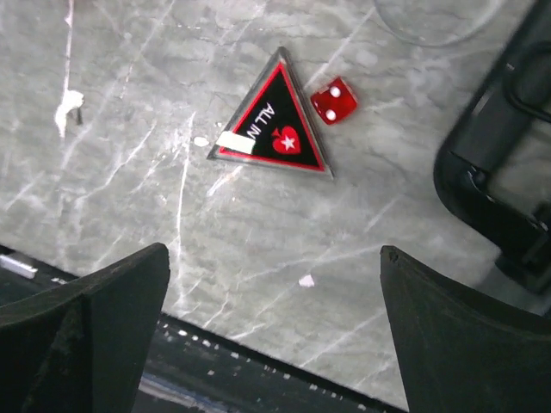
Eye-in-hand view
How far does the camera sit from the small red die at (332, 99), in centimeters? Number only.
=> 18.0
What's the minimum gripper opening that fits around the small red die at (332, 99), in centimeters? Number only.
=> 1.9
